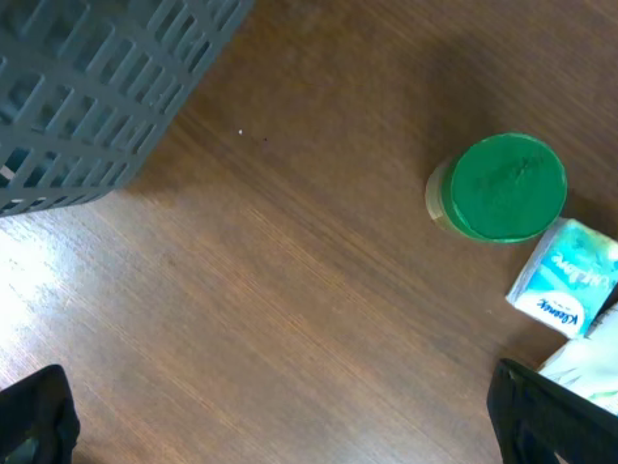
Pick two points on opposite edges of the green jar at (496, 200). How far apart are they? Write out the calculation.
Actual size ≈ 6.3 cm
Endpoints: (496, 136), (496, 242)
Apparent size = 242 - 136 = 106 px
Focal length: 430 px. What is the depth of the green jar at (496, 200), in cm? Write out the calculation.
Depth = focal length · actual size / apparent size = 430 · 6.3 / 106 = 25.6 cm
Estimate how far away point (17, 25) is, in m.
0.15
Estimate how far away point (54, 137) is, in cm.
21.6
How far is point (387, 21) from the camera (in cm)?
34.0
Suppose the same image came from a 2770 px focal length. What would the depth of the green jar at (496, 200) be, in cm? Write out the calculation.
Depth = focal length · actual size / apparent size = 2770 · 6.3 / 106 = 164.6 cm
